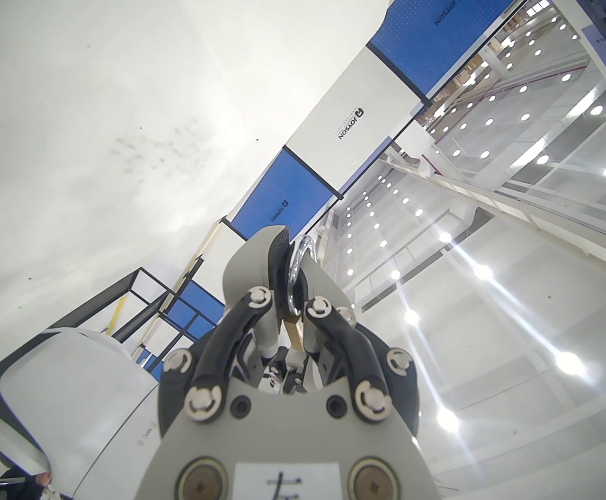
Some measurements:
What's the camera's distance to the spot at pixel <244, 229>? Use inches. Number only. 157.5
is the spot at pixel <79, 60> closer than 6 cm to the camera No
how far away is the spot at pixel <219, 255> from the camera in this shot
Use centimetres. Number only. 494.3
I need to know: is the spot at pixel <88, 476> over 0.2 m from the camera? Yes
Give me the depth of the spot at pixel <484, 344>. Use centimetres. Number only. 597.9
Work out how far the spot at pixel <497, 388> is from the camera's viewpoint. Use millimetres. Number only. 5235
